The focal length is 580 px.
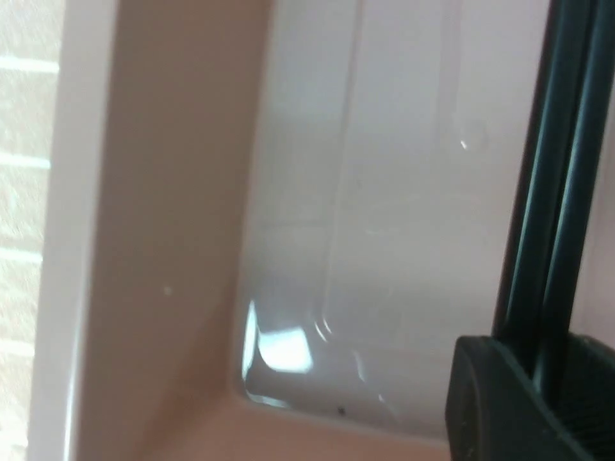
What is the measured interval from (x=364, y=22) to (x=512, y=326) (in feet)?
0.53

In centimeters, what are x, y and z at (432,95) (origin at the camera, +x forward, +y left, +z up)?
(23.3, -5.0, 5.4)

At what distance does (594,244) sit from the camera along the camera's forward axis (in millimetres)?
224

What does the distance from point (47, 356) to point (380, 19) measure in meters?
0.18

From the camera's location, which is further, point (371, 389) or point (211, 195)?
point (371, 389)

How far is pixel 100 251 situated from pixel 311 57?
131 mm

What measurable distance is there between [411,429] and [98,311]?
0.14 metres

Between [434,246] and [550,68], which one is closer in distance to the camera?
[550,68]

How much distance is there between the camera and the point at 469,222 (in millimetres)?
231

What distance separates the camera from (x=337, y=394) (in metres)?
0.24

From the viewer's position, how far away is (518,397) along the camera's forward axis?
9.4cm

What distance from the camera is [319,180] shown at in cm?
23.9

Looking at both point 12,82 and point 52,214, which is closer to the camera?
point 52,214

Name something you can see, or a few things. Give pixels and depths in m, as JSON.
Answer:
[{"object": "box floor", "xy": [400, 225], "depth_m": 0.235}]

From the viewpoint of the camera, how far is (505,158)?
0.23 meters

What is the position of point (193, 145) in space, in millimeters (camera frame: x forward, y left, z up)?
(183, 36, 27)

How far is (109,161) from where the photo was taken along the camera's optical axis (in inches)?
5.79

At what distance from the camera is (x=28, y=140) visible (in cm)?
25.6
